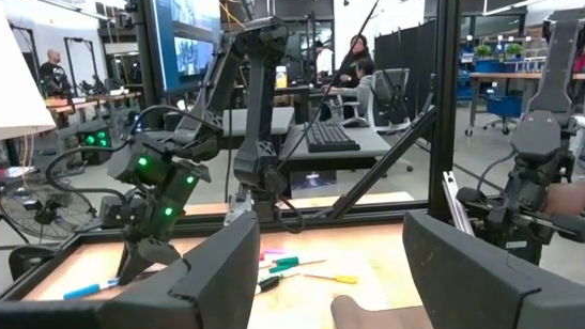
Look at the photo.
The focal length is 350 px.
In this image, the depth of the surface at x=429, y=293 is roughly 0.09 metres.
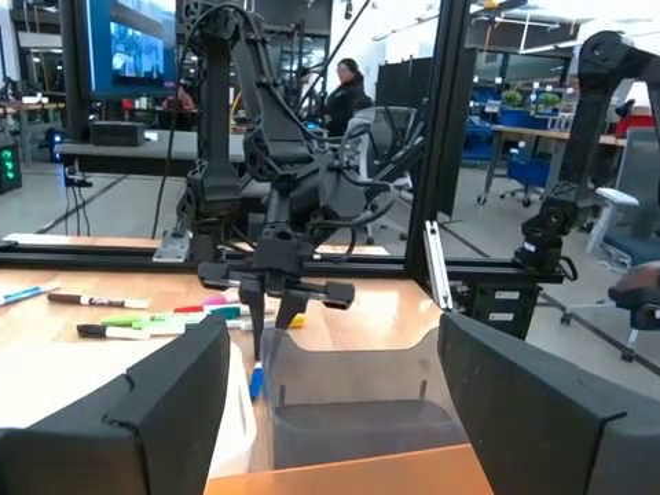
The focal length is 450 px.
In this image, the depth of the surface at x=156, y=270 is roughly 0.69 metres.
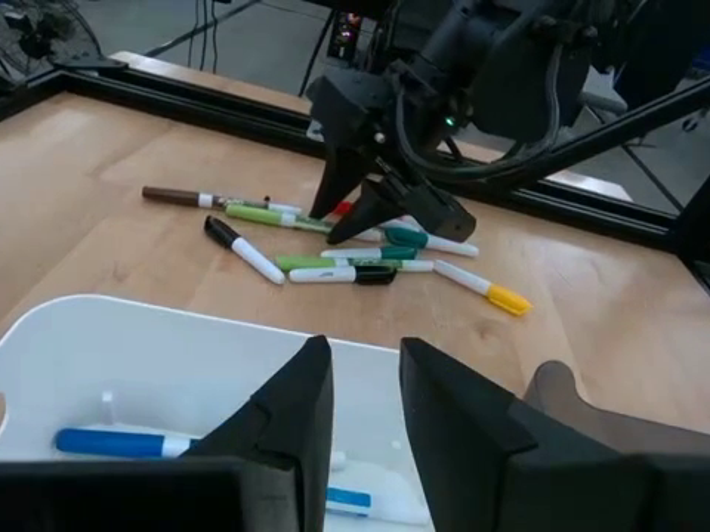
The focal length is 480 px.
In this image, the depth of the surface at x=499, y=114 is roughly 0.28 metres.
